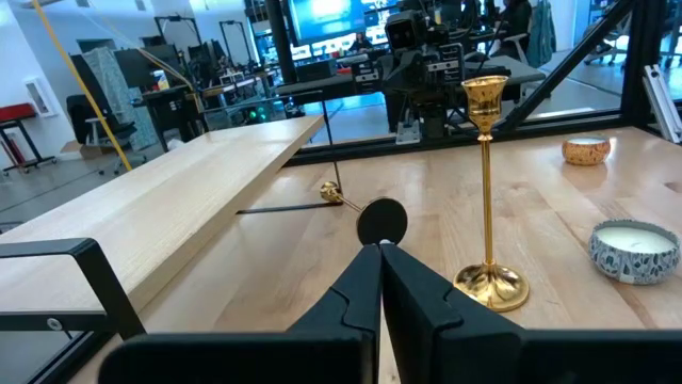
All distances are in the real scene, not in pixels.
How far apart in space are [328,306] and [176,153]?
1.442 feet

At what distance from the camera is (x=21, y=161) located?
472.8 cm

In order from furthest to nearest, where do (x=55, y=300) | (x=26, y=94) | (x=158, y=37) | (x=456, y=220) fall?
(x=26, y=94) → (x=158, y=37) → (x=456, y=220) → (x=55, y=300)

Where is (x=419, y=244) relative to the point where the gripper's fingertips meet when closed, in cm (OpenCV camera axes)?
(8.1, 4.0, 30.9)

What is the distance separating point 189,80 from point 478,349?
493.3cm

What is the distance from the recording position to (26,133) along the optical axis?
4642mm

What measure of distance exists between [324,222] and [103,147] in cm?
570.1

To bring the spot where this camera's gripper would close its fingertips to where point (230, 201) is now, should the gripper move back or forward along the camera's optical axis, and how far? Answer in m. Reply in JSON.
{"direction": "forward", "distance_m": 0.143}

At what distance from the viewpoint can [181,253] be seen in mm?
199

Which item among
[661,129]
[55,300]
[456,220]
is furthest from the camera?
[661,129]

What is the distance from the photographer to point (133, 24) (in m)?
4.322

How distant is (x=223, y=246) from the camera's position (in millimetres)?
505

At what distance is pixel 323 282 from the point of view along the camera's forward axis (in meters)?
0.386

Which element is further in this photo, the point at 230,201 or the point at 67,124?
the point at 67,124

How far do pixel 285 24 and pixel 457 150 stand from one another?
665 millimetres

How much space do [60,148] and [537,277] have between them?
6.357m

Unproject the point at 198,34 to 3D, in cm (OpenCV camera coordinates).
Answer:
(-184.2, -204.4, 434.4)

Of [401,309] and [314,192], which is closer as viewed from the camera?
[401,309]

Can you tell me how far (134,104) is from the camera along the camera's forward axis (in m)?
4.172

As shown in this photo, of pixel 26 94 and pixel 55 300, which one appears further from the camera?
pixel 26 94

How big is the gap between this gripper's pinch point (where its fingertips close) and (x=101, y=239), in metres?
0.210

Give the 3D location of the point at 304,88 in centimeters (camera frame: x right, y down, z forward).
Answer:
(-12.7, -34.6, 110.5)

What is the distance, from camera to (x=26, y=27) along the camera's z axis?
4508 mm

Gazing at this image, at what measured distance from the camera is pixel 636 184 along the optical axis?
45.3 cm

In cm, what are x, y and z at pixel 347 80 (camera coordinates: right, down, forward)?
(1.2, -35.4, 105.9)

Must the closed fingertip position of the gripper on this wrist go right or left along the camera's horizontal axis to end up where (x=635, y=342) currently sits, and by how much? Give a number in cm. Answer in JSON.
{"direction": "right", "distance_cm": 1.9}

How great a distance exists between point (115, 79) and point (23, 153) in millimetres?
1923
